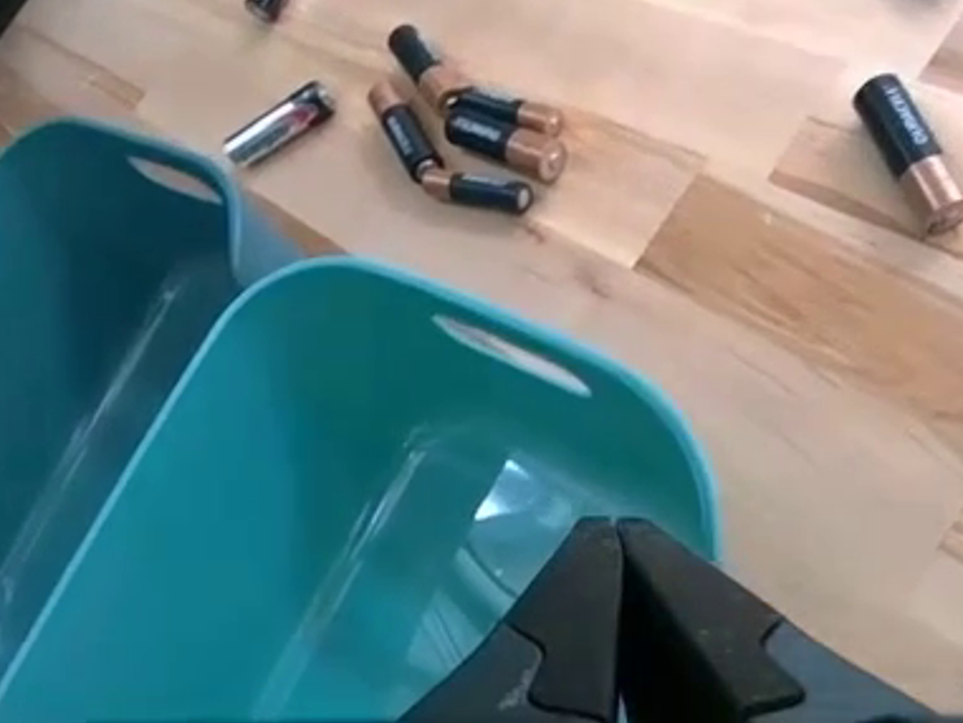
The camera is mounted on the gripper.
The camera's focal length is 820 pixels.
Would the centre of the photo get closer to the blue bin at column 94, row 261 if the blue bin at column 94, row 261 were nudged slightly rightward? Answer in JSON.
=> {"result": "yes"}
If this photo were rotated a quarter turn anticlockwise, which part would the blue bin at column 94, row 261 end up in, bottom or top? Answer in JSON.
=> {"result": "bottom"}
